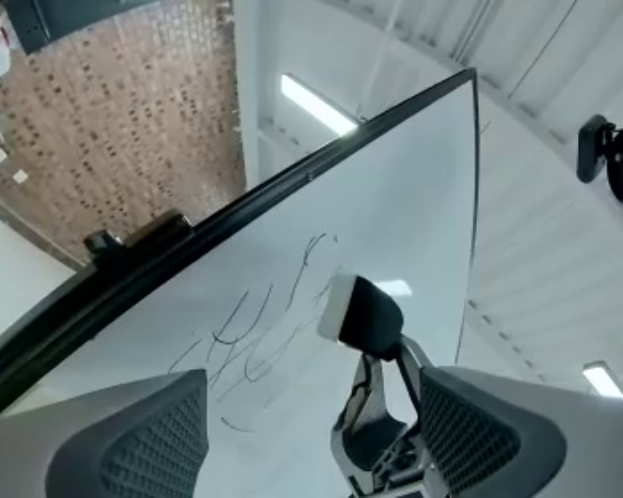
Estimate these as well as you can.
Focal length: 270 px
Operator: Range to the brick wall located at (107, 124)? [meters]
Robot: 1.74 m
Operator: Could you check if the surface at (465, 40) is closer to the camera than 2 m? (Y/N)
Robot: Y
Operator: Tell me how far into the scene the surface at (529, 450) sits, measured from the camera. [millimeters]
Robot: 37 mm
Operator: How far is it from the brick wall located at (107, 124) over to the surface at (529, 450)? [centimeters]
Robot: 261 cm
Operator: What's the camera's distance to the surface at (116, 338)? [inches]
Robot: 7 in
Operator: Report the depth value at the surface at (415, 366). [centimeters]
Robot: 23 cm
